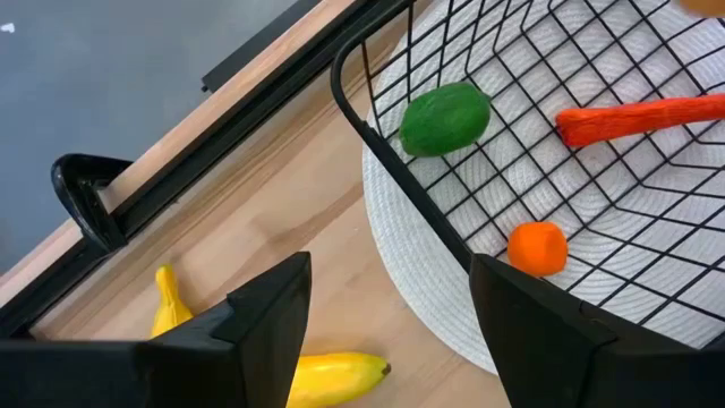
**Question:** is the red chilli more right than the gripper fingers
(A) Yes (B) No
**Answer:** (A) Yes

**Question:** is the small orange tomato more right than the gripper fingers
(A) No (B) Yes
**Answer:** (B) Yes

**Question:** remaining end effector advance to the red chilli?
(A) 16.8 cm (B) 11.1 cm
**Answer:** (A) 16.8 cm

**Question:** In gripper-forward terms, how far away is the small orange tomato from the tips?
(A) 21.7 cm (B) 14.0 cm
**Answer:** (B) 14.0 cm

